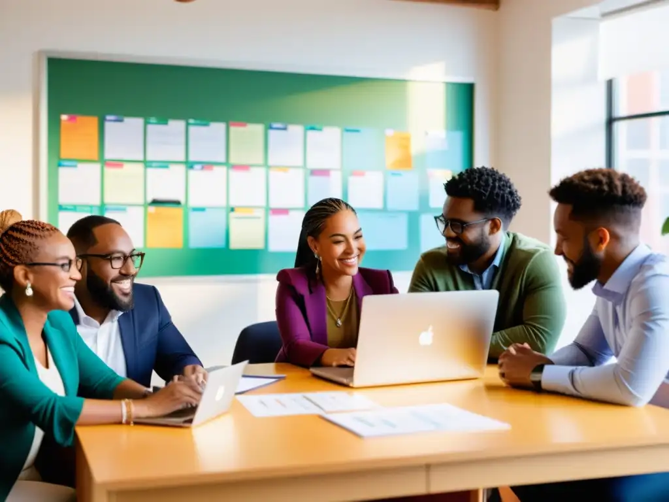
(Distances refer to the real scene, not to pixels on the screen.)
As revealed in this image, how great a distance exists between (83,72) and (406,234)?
191cm

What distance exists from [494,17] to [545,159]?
977 millimetres

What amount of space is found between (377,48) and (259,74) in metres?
0.70

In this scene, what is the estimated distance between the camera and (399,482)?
1.59 meters

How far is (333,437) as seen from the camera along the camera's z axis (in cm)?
170

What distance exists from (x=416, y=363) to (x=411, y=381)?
6 cm

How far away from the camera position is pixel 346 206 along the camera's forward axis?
9.36ft

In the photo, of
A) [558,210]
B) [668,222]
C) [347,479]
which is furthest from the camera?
[668,222]

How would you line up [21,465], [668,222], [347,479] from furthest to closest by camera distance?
[668,222]
[21,465]
[347,479]

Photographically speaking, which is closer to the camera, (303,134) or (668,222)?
(668,222)

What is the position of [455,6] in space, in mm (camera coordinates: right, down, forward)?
(694, -1405, 4645)

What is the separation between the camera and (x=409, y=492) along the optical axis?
161 centimetres

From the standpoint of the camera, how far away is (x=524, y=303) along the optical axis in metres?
2.70

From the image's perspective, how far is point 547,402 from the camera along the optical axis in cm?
205

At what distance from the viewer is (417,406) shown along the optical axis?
79.0 inches

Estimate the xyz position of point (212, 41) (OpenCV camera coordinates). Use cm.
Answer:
(-63, -108, 417)

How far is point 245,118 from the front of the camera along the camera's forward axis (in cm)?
425

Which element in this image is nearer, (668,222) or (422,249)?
(668,222)

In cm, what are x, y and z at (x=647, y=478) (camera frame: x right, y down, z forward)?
(78, 56, 201)

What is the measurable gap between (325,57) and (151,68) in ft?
3.05

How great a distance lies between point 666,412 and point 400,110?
289 cm

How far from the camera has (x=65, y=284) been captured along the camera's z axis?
6.38ft
